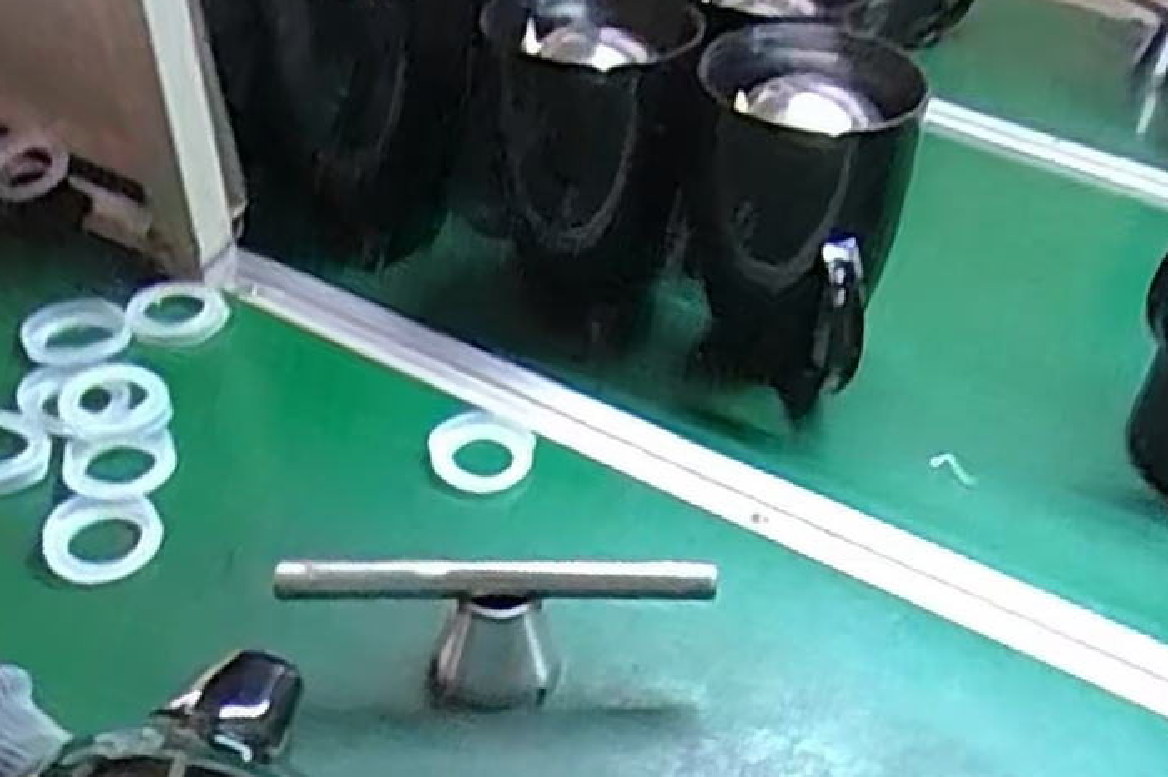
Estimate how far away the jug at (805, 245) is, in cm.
77.8
